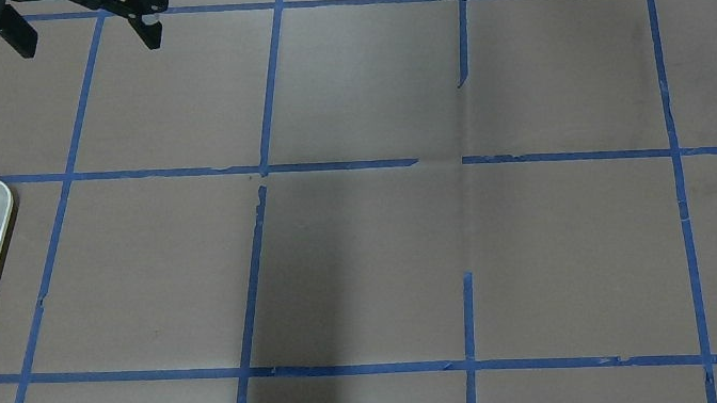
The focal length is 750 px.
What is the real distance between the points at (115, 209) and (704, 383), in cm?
68.9
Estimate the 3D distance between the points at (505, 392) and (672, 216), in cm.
27.2
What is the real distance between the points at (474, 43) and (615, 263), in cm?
33.0
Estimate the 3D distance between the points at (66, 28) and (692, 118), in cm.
81.9
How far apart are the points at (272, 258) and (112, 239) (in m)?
0.194
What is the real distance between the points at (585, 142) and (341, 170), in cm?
29.1
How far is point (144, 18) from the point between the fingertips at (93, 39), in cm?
6.0
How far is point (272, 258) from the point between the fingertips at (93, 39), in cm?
36.8
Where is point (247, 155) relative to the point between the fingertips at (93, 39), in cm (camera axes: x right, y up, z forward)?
1.2, -7.5, 36.4
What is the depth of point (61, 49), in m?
0.987
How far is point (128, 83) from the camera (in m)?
0.952
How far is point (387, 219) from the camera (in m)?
0.861
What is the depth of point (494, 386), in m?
0.773
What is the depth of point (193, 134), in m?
0.916
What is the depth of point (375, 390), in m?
0.776
